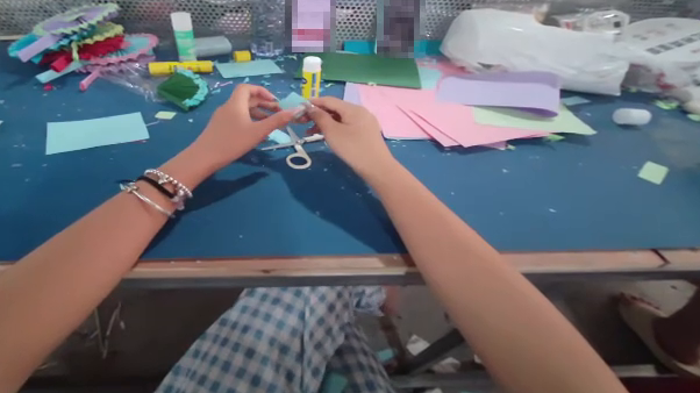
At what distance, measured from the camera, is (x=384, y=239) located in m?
0.35

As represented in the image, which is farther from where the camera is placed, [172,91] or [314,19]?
[314,19]

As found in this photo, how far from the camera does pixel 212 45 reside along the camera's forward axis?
0.58m

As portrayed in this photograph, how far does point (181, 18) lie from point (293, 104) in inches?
13.37

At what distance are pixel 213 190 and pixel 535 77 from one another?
562 mm

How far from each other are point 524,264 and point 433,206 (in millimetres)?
114

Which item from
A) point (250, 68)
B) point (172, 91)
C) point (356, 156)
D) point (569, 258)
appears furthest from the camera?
point (250, 68)

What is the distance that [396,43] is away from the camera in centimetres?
66.8

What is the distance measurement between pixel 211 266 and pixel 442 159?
30.0 centimetres

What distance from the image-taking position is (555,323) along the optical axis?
0.930 ft

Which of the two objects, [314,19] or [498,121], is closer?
[498,121]

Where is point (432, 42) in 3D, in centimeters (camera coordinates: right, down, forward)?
(17.5, -41.7, 71.1)

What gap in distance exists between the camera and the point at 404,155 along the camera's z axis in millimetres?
452

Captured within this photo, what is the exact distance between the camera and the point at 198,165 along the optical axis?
306 mm

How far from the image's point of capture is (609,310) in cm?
138.6

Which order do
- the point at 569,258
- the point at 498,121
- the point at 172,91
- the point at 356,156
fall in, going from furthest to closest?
1. the point at 498,121
2. the point at 172,91
3. the point at 569,258
4. the point at 356,156

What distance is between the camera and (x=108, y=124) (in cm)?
40.3

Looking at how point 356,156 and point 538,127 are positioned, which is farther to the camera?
point 538,127

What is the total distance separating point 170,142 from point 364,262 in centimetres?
27.6

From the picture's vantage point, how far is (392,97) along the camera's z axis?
21.70 inches

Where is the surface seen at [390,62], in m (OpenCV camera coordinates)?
(0.079, -0.331, 0.647)

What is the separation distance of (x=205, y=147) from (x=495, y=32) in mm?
531

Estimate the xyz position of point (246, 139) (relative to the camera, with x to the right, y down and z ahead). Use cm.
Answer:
(-9.7, -6.9, 32.6)
